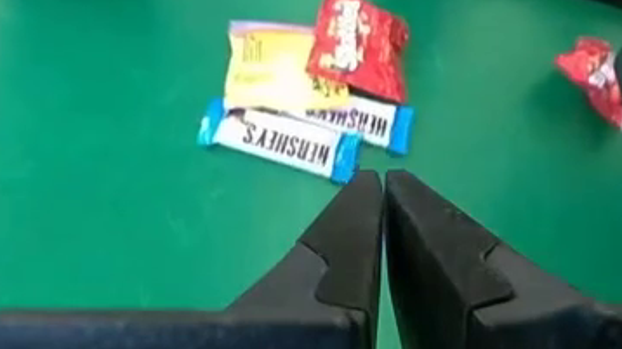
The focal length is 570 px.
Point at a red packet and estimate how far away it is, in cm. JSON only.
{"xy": [360, 32], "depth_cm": 38.7}
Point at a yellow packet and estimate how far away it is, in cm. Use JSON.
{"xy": [268, 84], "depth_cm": 35.5}
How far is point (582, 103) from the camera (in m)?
0.403
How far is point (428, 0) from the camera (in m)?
0.442
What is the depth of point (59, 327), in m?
0.035
